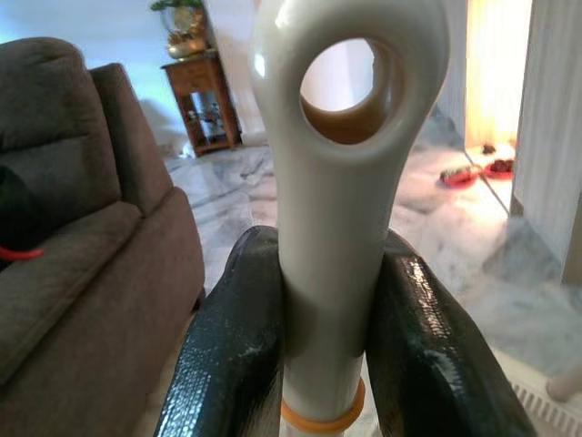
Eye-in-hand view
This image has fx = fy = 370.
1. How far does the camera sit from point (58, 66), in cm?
82.8 cm
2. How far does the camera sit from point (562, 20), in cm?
93.0 cm
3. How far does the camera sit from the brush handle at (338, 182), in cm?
5.9 cm
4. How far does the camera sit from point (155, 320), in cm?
94.1 cm
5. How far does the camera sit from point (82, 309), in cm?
78.9 cm
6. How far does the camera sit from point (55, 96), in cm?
82.4 cm
